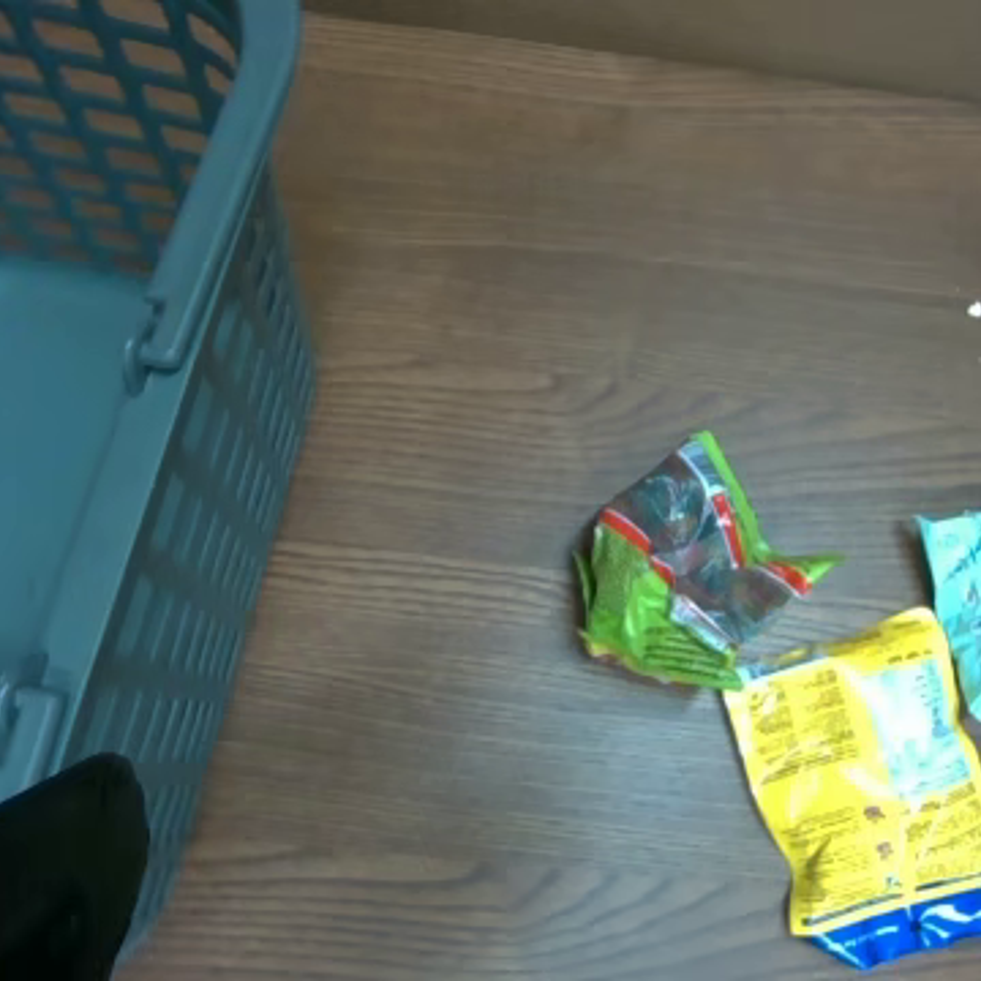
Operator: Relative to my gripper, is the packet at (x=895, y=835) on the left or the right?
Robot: right
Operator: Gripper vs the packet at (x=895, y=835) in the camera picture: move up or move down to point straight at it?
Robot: down
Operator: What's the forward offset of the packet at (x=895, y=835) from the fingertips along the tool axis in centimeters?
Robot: 28
